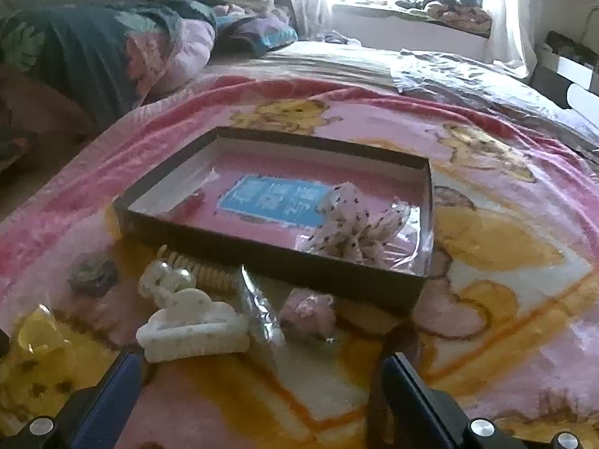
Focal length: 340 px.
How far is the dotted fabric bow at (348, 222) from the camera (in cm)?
30.4
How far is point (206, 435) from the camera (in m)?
0.18
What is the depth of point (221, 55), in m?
1.15
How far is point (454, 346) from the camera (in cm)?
22.6
